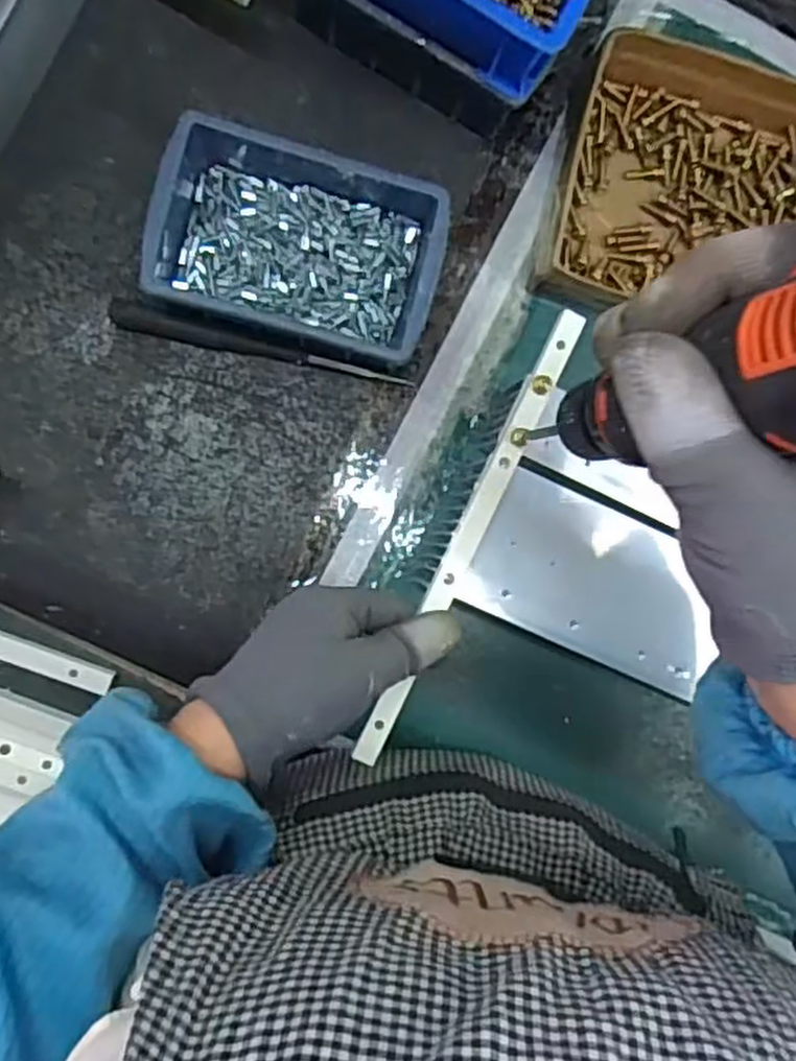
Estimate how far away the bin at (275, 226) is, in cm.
43.2
